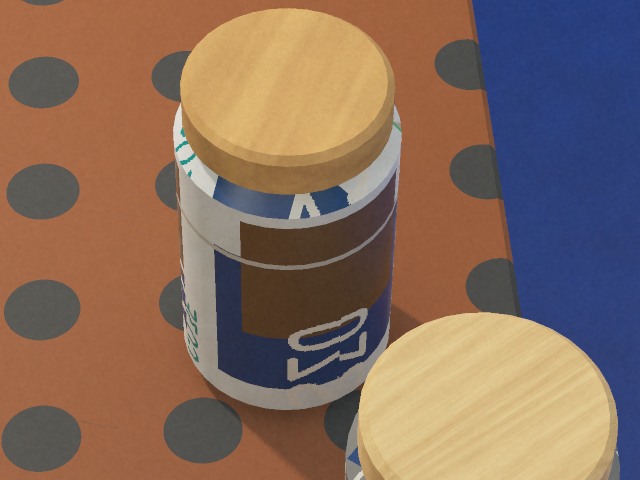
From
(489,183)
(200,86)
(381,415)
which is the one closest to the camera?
(381,415)

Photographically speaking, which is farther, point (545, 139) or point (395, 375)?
point (545, 139)

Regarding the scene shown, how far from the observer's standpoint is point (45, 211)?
71.2cm

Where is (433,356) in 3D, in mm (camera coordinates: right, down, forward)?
(26, 26, 518)

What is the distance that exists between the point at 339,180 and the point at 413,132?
0.150 metres

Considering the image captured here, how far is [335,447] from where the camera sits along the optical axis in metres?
0.658

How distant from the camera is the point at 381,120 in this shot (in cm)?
58.8

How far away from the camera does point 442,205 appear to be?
2.349ft

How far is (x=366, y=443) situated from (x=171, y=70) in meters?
0.272

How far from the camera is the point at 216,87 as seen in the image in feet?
1.946

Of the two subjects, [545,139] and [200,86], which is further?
[545,139]

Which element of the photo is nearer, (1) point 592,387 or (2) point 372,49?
(1) point 592,387

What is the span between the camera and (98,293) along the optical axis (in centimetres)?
69.2

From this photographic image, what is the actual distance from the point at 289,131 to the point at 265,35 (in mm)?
34

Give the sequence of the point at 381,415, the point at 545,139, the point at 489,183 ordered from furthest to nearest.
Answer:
the point at 545,139
the point at 489,183
the point at 381,415

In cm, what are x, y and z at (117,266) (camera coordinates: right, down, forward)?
(-6.2, 0.8, 69.9)

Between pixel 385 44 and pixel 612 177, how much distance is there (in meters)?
0.826

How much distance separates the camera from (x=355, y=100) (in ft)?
1.938

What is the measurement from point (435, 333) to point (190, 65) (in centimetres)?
11.8

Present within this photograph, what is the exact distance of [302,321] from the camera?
62.6 centimetres

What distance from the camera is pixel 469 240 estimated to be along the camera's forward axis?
2.320 ft

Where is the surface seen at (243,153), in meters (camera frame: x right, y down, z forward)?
(-0.019, -0.022, 0.580)

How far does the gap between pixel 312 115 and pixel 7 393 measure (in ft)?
0.470
